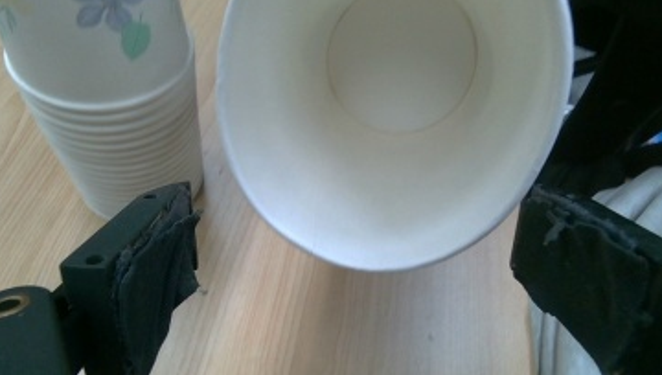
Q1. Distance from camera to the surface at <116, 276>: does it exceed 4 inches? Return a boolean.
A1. False

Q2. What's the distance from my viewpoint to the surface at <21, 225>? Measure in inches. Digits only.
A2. 8.3

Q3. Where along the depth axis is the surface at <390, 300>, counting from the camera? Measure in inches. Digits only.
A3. 9.2

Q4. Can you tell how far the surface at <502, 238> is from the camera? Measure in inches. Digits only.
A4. 10.8

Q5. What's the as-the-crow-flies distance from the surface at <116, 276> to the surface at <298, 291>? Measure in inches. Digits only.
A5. 6.5

